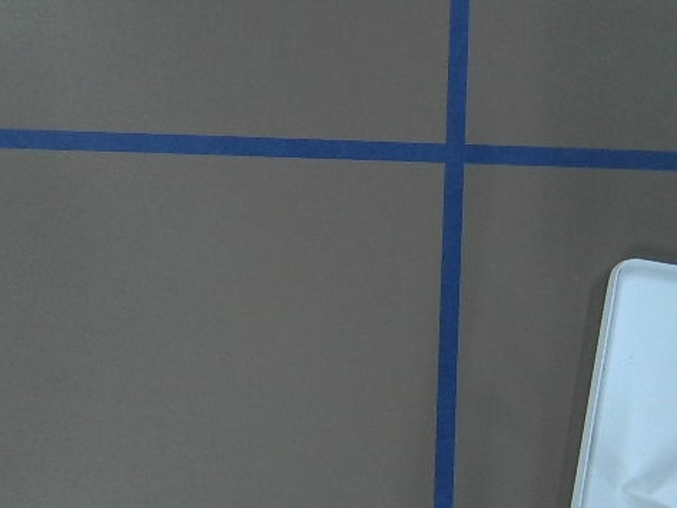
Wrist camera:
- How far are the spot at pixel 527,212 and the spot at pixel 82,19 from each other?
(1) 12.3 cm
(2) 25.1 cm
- (2)
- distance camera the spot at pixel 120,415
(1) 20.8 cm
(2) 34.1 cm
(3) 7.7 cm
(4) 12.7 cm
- (2)
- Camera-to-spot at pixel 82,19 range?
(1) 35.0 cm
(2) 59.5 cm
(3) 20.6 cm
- (1)
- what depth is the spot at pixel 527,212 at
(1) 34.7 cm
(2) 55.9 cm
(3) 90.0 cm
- (1)
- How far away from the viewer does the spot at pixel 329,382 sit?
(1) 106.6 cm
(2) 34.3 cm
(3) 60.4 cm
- (2)
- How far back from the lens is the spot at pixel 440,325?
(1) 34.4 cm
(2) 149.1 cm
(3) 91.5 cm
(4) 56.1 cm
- (1)
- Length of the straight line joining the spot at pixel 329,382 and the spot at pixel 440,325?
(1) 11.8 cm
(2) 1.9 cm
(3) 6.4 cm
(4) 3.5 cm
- (3)
